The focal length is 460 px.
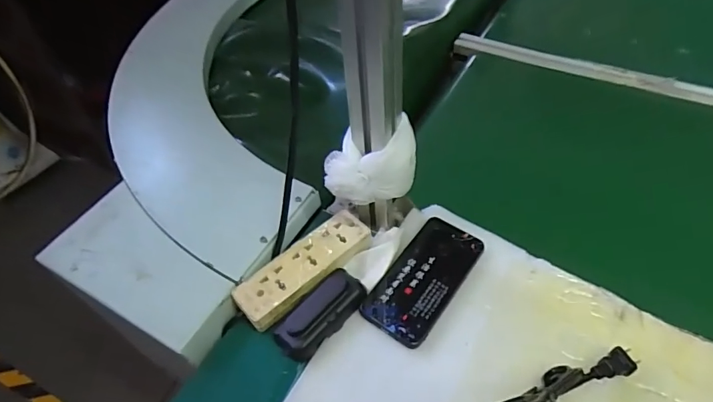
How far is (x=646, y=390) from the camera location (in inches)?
17.10

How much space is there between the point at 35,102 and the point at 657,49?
1.72 m

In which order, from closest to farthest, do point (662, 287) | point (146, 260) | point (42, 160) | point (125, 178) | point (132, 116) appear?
1. point (146, 260)
2. point (125, 178)
3. point (662, 287)
4. point (132, 116)
5. point (42, 160)

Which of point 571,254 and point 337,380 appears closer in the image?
point 337,380

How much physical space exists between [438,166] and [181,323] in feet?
1.84

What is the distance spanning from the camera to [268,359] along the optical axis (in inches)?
19.11

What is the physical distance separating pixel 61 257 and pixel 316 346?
33.0 centimetres

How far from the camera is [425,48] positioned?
0.85 m

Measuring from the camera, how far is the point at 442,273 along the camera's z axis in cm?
51.4

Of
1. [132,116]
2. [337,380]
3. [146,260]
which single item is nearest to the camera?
[337,380]

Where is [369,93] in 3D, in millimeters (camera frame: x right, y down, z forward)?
(12, -97, 415)

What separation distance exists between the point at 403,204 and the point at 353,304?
145 mm

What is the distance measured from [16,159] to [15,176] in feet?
0.48

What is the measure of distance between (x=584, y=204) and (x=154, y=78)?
2.706 feet

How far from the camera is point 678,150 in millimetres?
699

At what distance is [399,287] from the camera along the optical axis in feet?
1.66

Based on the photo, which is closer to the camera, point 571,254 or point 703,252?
point 703,252

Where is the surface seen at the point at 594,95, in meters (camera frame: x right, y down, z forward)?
(0.410, -0.182, 0.791)

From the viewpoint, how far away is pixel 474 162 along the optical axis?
0.88 m

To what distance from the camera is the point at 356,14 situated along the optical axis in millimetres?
368

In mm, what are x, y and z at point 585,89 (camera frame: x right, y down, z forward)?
(400, -195, 802)

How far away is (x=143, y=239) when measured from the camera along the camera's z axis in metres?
0.56

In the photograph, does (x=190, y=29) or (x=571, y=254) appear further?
(x=190, y=29)
